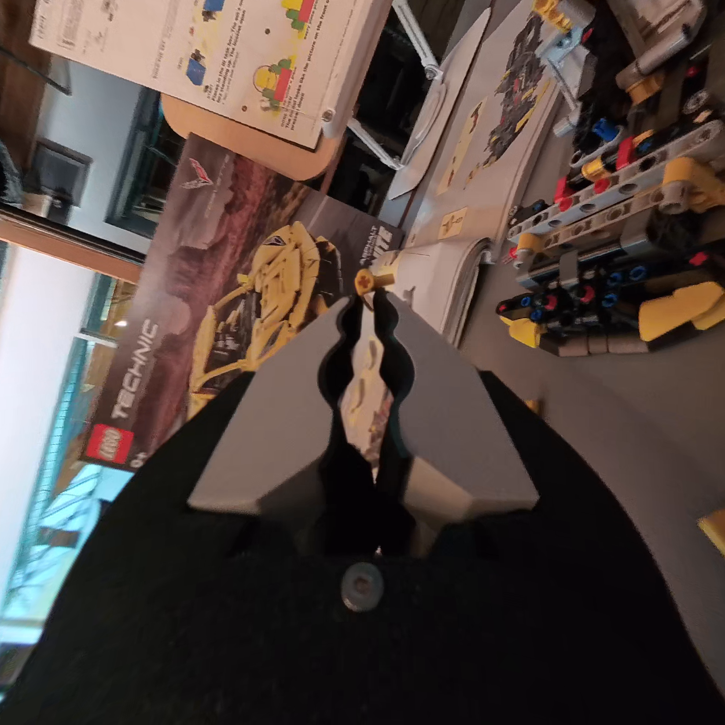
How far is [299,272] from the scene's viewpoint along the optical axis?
415 millimetres

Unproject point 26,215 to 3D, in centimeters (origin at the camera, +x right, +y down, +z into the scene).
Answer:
(-122.2, -53.9, 128.1)

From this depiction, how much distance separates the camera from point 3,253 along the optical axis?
2.54 m

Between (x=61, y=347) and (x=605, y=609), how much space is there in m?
4.66

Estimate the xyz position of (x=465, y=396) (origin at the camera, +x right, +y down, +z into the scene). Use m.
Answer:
(0.026, 0.008, 0.088)

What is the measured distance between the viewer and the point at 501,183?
0.24 metres

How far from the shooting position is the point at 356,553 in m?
0.10

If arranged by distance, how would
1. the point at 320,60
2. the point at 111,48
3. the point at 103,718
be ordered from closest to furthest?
the point at 103,718 → the point at 320,60 → the point at 111,48

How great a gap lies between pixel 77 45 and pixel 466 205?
562 mm

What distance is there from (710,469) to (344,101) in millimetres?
448

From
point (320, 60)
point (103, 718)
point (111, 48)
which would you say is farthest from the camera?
point (111, 48)

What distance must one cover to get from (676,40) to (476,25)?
0.44 meters

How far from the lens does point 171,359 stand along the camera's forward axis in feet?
1.33

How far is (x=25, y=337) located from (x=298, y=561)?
4.71 meters

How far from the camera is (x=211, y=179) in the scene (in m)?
0.38

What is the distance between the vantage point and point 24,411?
3692 mm

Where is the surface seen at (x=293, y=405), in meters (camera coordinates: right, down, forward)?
(-0.016, 0.010, 0.086)

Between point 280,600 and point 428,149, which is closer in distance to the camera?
point 280,600

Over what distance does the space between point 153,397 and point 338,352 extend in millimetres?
385

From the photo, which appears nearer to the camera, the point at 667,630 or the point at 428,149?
the point at 667,630

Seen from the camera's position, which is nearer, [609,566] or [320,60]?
[609,566]

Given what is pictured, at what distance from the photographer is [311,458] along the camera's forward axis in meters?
0.07

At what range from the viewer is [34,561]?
14.516ft
